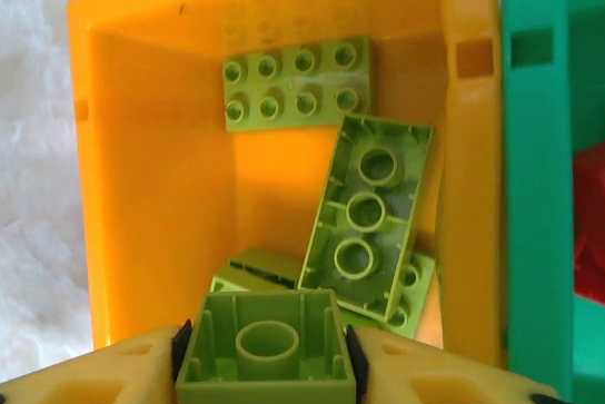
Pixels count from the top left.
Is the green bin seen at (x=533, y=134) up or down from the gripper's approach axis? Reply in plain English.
For pointing at the green bin seen at (x=533, y=134), the required vertical shift in the gripper's own frame is up.
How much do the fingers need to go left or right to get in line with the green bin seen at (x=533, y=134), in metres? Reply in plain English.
The arm's lateral step to align the jaws with the green bin seen at (x=533, y=134) is 0.050 metres to the right.
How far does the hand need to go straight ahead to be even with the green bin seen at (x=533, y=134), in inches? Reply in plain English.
The along-axis distance from the fingertips to the green bin seen at (x=533, y=134) works out to 0.3 inches.
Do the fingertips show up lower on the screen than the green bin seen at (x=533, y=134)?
Yes.
